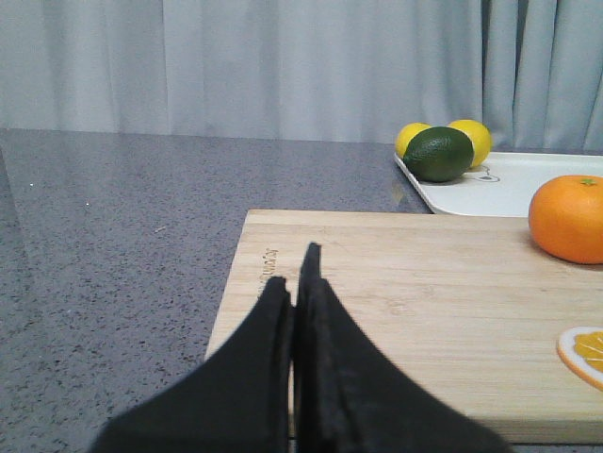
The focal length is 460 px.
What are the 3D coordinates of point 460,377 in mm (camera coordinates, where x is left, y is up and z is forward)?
(-75, -81, 221)

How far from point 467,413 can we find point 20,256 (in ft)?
1.082

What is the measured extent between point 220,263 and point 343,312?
0.264 m

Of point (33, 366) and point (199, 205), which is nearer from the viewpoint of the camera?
point (33, 366)

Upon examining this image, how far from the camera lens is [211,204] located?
0.478 meters

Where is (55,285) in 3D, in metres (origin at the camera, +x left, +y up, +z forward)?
(0.168, -0.054, 0.316)

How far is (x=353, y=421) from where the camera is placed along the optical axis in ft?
0.198

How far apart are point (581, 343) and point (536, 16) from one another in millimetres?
629

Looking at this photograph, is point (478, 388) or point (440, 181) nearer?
point (478, 388)

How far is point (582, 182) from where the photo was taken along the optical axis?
34.2 cm

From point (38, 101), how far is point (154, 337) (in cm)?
64.0

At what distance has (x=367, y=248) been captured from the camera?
35.0cm

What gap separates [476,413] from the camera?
0.658 feet

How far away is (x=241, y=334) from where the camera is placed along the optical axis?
89mm

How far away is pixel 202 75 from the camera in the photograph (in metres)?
0.736

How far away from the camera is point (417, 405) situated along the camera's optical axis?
0.216ft

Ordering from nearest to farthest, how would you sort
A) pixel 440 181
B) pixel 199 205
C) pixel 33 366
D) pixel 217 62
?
pixel 33 366 < pixel 199 205 < pixel 440 181 < pixel 217 62

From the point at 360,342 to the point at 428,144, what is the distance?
0.481 metres

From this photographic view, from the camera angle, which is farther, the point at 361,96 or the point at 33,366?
the point at 361,96

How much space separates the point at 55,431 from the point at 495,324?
227 millimetres

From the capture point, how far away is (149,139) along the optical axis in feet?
2.432

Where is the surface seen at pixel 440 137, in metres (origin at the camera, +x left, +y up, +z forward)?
(-0.161, 0.079, 0.539)

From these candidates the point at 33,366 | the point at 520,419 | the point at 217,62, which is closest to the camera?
the point at 520,419
